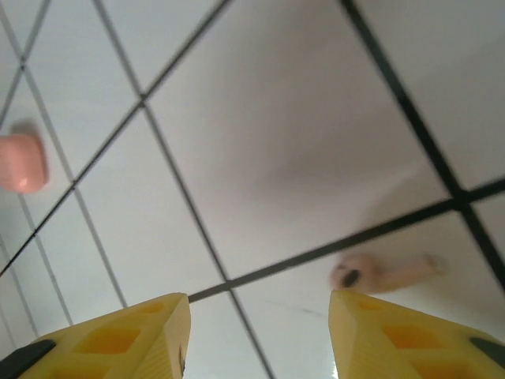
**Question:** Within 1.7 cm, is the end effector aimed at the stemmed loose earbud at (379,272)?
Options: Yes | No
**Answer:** No

